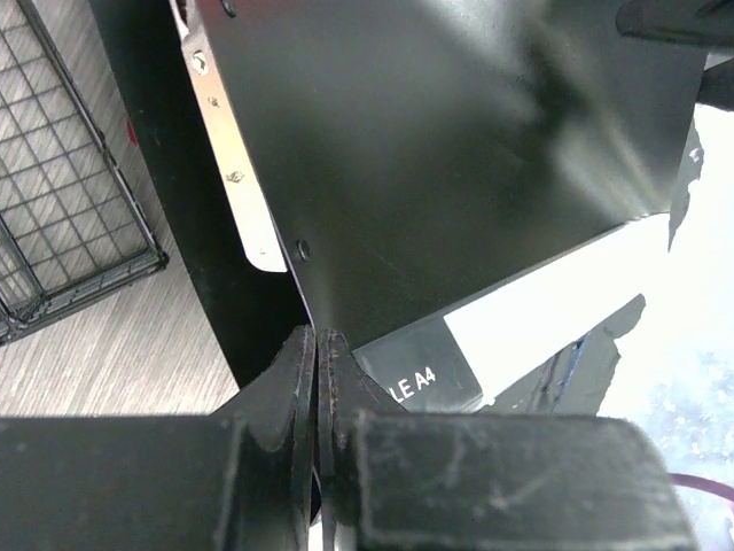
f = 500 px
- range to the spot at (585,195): 0.267 meters
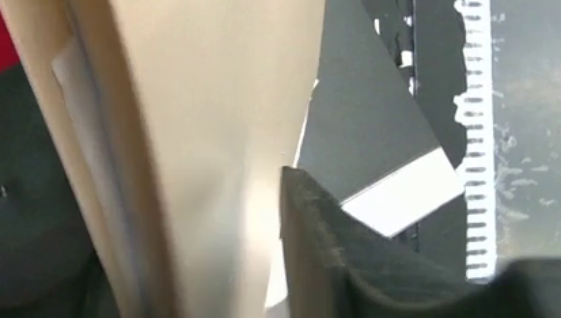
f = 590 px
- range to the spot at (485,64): 0.481 meters
